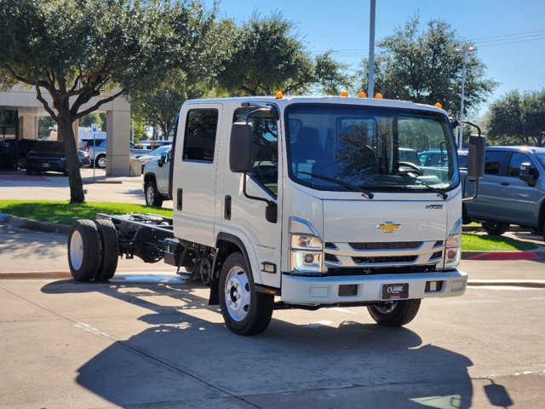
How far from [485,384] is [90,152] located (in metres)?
42.5

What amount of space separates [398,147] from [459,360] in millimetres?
2091

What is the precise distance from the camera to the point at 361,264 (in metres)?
7.75

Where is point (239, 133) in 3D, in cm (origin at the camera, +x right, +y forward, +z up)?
(-29, 750, 63)

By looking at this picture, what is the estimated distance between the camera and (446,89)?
4272cm

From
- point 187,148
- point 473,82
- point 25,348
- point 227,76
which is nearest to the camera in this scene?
point 25,348

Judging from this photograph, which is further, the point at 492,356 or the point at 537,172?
the point at 537,172

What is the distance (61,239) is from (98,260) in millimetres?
4772

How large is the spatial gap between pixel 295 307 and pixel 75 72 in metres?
14.1

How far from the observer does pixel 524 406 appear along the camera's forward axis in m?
6.43

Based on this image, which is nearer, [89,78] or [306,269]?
[306,269]

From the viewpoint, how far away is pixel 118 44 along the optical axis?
783 inches

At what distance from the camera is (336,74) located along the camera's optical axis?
39.2 m

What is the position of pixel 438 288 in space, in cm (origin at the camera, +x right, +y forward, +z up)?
(159, 810, -80)

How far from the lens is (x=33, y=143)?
41812 millimetres

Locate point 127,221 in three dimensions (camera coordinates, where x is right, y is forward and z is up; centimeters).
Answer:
(-194, 1134, -22)

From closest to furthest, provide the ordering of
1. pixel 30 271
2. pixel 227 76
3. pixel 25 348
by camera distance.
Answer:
pixel 25 348 → pixel 30 271 → pixel 227 76

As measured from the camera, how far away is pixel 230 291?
337 inches

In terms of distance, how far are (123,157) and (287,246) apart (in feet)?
103

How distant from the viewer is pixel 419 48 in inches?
1689

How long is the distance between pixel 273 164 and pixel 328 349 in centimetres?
182

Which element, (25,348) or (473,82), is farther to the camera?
(473,82)

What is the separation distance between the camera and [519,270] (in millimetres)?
14539
